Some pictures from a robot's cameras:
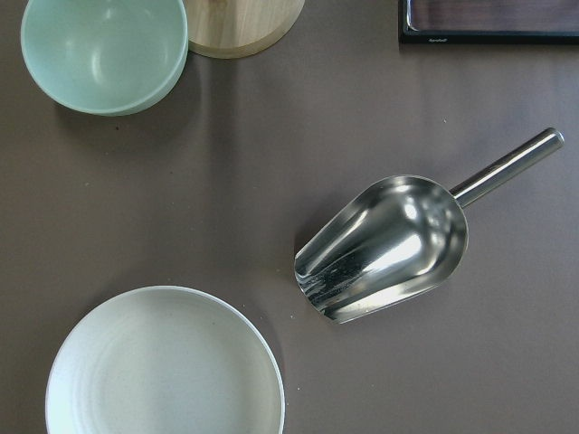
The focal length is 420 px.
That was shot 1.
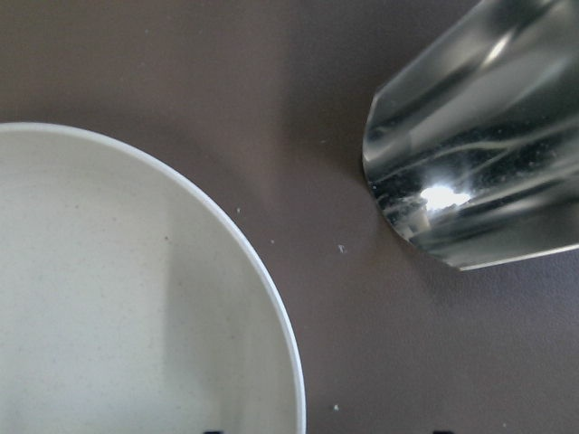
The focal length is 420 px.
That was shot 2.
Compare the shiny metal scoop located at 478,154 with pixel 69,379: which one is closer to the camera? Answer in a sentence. In the depth comparison of the shiny metal scoop located at 478,154 and pixel 69,379, the closer one is the shiny metal scoop located at 478,154.
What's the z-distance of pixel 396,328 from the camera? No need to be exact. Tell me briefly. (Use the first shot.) In camera coordinates, pixel 396,328 has a depth of 375 mm.
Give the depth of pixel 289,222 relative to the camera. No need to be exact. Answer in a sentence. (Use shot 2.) Relative to the camera, pixel 289,222 sits at a depth of 170 mm.
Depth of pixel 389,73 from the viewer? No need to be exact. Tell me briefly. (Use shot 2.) The z-distance from the camera to pixel 389,73 is 168 mm.
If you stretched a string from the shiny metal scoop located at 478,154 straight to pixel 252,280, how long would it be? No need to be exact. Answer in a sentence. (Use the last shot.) A straight line from the shiny metal scoop located at 478,154 to pixel 252,280 would be 94 mm long.
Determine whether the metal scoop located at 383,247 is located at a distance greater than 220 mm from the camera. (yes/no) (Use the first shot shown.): Yes
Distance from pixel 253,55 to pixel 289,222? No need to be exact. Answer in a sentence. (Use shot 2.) The real-world distance between pixel 289,222 and pixel 253,55 is approximately 70 mm.
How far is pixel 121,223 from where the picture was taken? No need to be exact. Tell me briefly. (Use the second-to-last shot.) The depth at pixel 121,223 is 383 mm.
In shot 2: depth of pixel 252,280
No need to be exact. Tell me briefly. The distance between the lens and pixel 252,280 is 158 mm.
